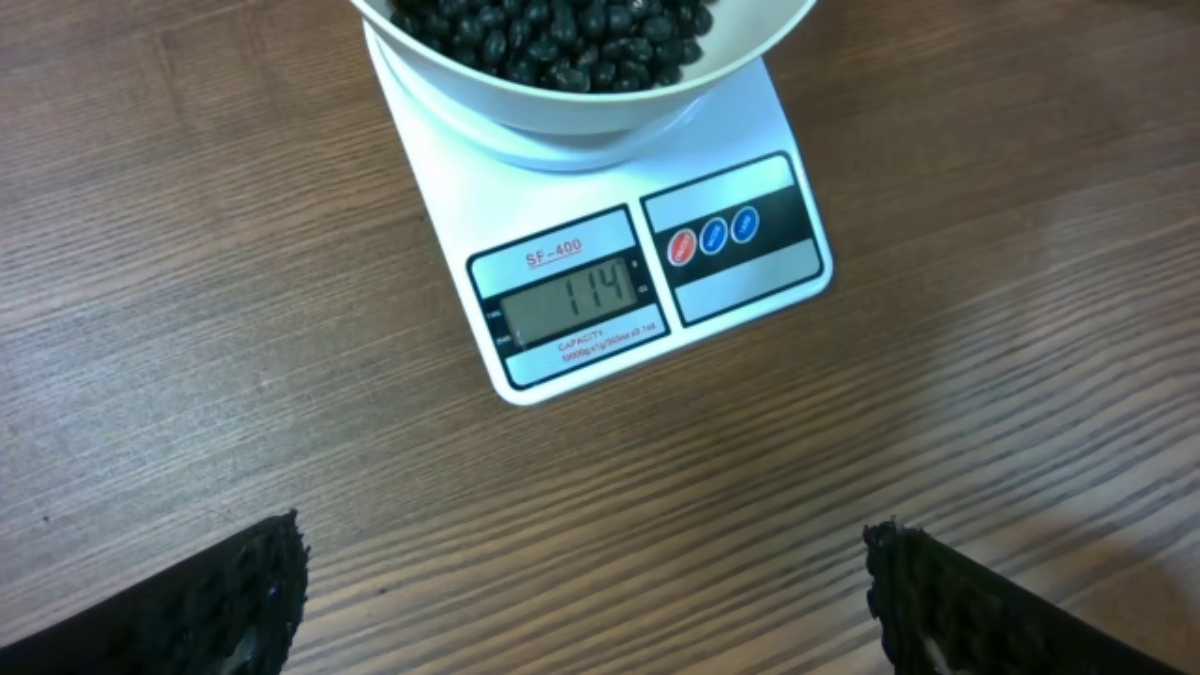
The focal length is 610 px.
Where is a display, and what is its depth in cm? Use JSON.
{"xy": [582, 297], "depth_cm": 24.0}
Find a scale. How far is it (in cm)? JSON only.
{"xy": [630, 237], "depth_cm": 24.3}
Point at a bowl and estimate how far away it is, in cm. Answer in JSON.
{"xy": [726, 44], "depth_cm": 22.0}
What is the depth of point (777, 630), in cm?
26.2
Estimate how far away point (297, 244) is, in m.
0.245
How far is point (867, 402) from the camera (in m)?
0.275
